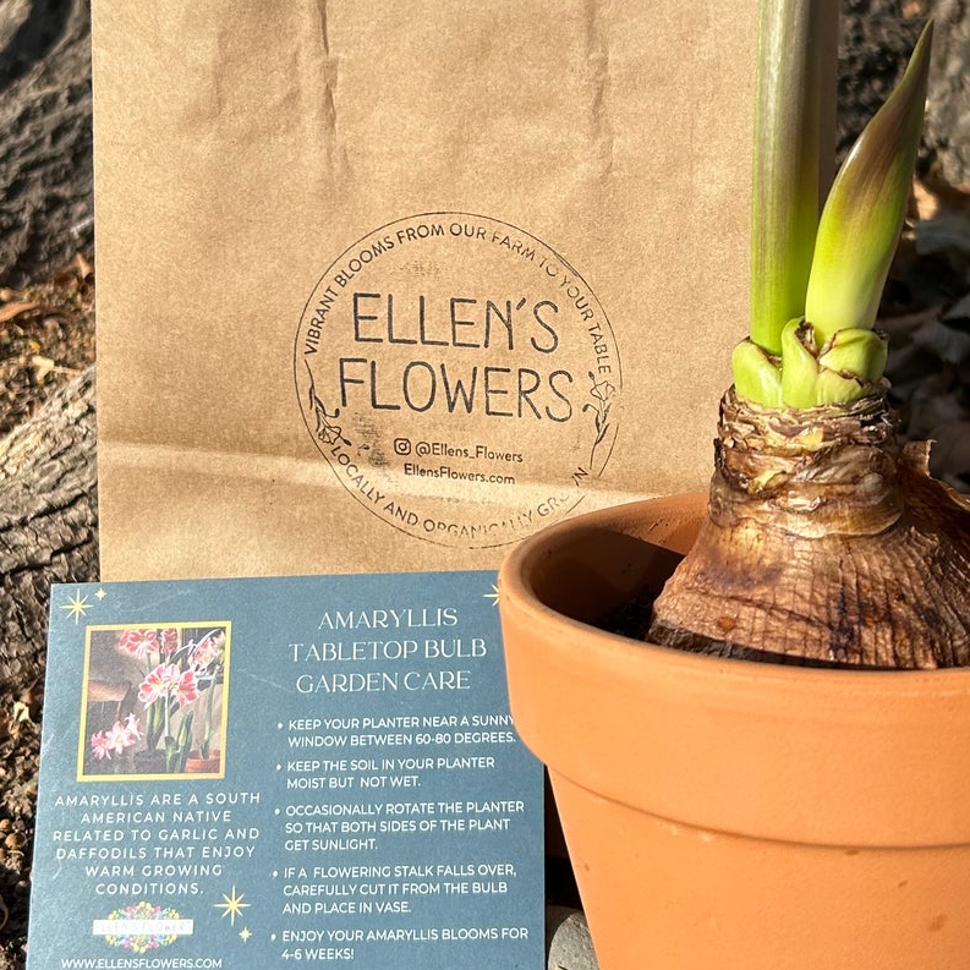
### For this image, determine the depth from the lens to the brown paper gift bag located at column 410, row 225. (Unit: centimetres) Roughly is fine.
~62 centimetres.

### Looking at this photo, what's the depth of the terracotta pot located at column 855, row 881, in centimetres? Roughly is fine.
~48 centimetres.

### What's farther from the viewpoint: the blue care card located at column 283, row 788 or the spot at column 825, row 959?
The blue care card located at column 283, row 788.

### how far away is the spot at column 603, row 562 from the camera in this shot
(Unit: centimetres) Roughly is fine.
~57 centimetres.

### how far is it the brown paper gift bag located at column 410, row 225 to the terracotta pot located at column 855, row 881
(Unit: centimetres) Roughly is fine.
~22 centimetres.

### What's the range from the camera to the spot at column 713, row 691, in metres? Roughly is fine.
~0.48 metres.

